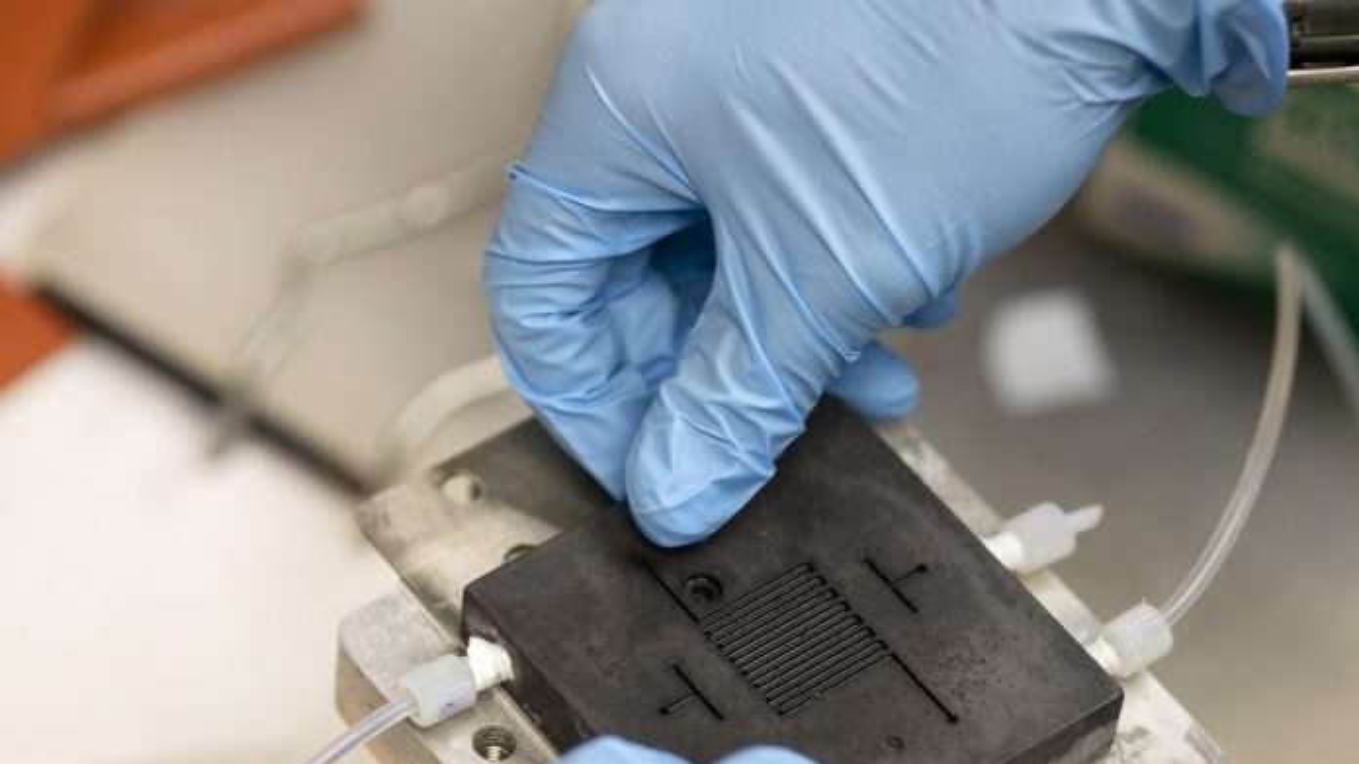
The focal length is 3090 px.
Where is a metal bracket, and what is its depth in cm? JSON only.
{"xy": [501, 745], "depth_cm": 45.8}
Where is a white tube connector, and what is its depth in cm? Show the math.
Position in the image: (1043, 536)
Edges: (994, 555), (1101, 510)
Apparent size = sqrt((1101 - 994)**2 + (555 - 510)**2) = 116 px
Physical size ~ 1.8 cm
Depth = focal length * physical size / apparent size = 3090 * 1.8 / 116 = 47.9 cm
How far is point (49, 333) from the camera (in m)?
0.670
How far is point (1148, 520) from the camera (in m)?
0.690
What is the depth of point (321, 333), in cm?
66.5
